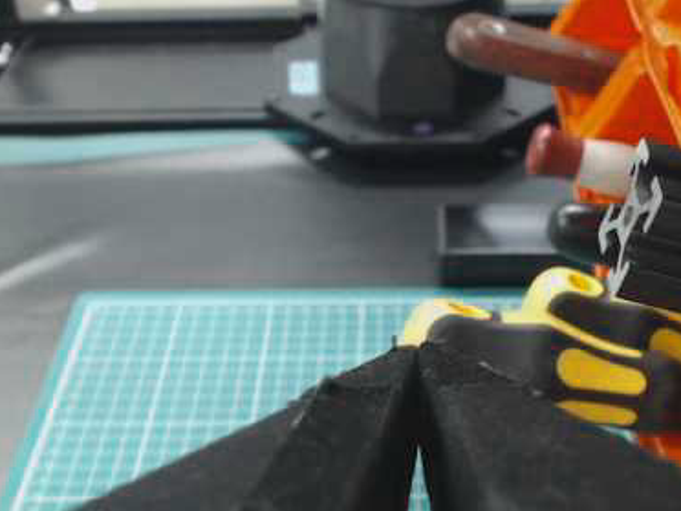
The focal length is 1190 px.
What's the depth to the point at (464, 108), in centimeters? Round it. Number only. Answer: 73
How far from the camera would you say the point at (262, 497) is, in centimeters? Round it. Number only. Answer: 9
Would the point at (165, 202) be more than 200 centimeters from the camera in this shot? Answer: No.
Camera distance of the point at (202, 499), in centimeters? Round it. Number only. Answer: 9
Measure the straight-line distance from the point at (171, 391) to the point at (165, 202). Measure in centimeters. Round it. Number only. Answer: 17
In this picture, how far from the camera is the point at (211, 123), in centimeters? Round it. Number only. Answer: 79
